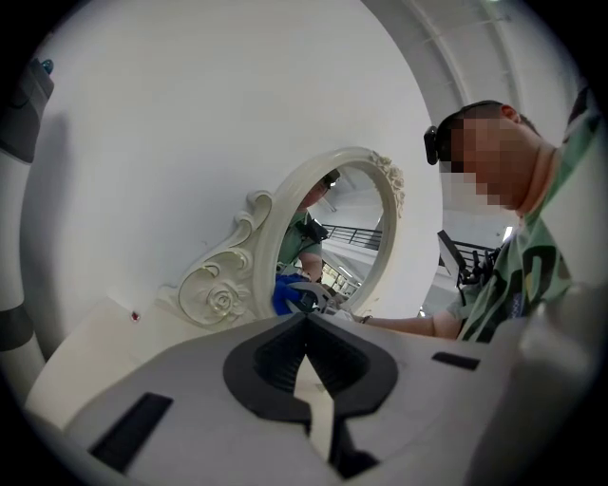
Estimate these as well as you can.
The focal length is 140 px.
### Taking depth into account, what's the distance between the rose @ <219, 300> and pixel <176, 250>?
138 mm

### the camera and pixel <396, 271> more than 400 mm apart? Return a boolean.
true

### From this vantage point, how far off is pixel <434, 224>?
1054 mm

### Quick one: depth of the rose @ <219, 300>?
252 mm

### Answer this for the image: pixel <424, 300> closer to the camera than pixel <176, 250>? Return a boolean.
false

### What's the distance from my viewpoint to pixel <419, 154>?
714 mm

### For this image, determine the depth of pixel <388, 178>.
461 mm

